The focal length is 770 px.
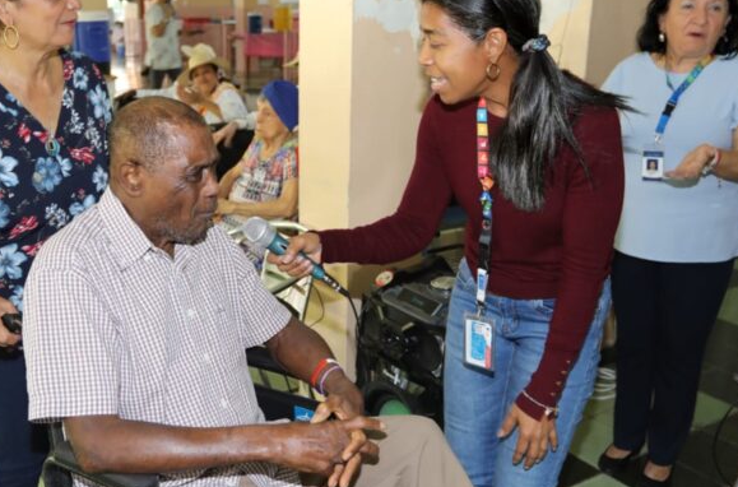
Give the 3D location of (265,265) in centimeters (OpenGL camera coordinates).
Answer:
(-37, -8, -276)

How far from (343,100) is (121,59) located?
55.7 feet

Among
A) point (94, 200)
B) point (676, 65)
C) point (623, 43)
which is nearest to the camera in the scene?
point (94, 200)

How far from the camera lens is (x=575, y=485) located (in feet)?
8.73

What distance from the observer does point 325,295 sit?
2839mm

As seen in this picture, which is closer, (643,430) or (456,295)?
(456,295)

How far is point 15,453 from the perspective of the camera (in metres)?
1.74

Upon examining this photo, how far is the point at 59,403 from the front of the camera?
50.8 inches

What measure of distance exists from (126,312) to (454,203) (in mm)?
1659

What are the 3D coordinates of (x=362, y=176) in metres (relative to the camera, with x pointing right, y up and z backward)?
(-0.02, 0.23, -2.63)

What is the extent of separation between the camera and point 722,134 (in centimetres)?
228

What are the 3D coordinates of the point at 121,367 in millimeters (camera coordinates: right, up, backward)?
(-451, -227, -1388)

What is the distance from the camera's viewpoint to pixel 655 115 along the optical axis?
7.67 feet

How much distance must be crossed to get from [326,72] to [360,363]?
102 cm

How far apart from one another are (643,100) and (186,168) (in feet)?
5.00

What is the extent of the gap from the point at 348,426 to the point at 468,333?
0.44 m

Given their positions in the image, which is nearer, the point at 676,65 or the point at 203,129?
the point at 203,129

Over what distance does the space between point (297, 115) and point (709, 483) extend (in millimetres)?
2038

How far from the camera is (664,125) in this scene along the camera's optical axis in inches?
91.5

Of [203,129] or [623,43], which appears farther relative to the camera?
[623,43]

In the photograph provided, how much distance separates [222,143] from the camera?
14.3ft

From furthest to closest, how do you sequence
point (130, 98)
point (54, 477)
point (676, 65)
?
point (130, 98) → point (676, 65) → point (54, 477)

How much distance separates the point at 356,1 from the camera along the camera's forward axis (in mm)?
2439
